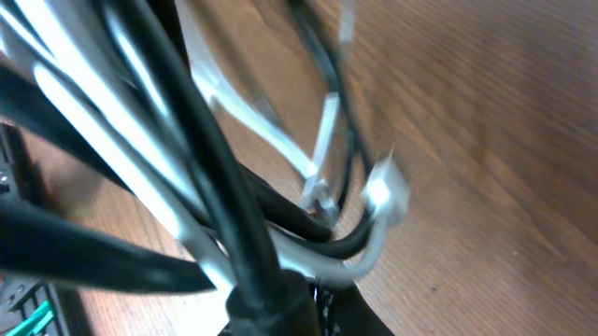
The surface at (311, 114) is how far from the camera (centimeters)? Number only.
31.5
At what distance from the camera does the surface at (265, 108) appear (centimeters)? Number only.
33.6
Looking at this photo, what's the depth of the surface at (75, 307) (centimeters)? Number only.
34.3
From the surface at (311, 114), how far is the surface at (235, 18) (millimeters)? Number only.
186
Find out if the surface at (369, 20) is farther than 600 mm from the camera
No
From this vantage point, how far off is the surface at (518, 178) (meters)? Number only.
0.237
